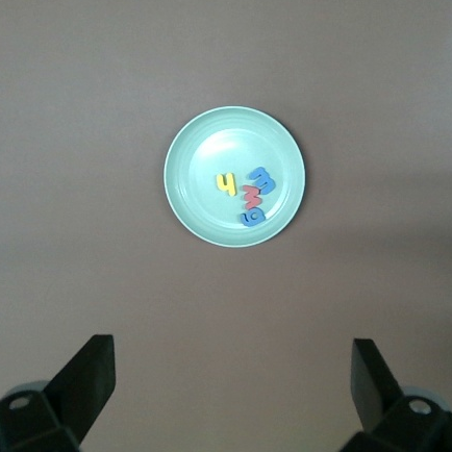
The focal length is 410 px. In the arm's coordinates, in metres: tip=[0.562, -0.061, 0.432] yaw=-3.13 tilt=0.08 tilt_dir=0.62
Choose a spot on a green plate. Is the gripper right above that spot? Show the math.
Green plate: at (204, 161)
Where the gripper would land: (270, 210)
Gap right in the image ~ -0.095 m
Gap up in the image ~ 0.072 m
Image right, in the arm's axes = (cos(yaw), sin(yaw)) = (cos(-3.13), sin(-3.13)) = (-1.000, -0.012)
Image up, in the arm's axes = (-sin(yaw), cos(yaw)) = (0.012, -1.000)
Move = gap right * image right + gap up * image up = -0.095 * (-1.000, -0.012) + 0.072 * (0.012, -1.000) = (0.096, -0.071) m
Goal = tip + move = (0.562, -0.061) + (0.096, -0.071) = (0.658, -0.132) m
Distance to move = sqrt(0.096**2 + (-0.071)**2) = 0.119 m
Lined up (within 0.02 m)? 0.119 >= 0.02, so no
